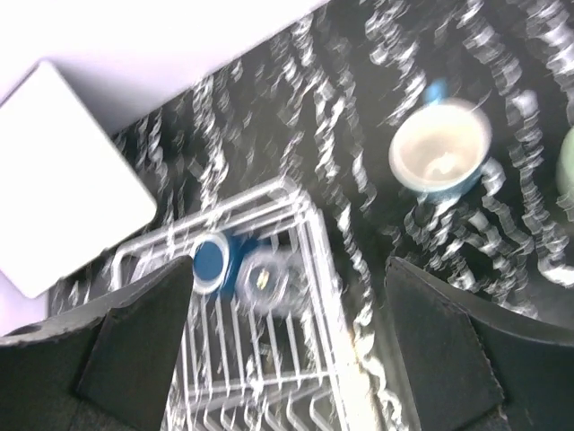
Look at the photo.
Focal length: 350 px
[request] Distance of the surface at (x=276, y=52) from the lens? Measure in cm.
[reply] 57.6 cm
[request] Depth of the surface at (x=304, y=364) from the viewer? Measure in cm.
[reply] 45.8 cm
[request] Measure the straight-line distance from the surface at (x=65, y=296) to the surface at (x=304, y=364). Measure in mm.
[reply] 578 mm
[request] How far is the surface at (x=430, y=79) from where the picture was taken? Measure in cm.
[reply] 44.3 cm
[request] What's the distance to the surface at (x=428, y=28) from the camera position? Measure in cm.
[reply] 45.6 cm
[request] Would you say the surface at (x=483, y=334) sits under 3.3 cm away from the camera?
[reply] Nope
